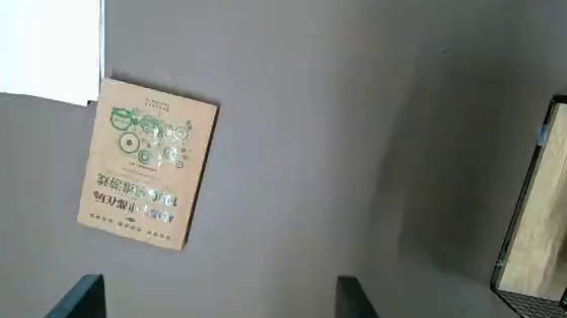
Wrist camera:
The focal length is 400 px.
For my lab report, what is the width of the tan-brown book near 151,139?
6.8 in

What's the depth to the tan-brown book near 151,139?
22.9 in

